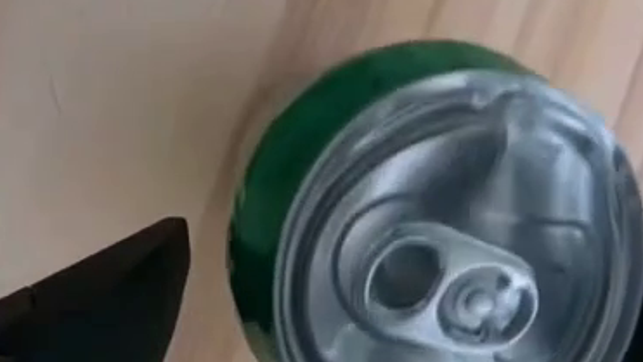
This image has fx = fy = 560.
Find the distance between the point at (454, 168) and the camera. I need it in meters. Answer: 0.075 meters
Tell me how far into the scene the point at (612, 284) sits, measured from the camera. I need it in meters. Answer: 0.081 meters
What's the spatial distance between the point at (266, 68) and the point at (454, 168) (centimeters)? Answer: 12.4 centimeters
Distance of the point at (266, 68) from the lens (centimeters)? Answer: 18.7 centimeters
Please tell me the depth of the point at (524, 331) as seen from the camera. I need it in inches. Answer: 3.1 inches
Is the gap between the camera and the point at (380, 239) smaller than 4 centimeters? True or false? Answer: False
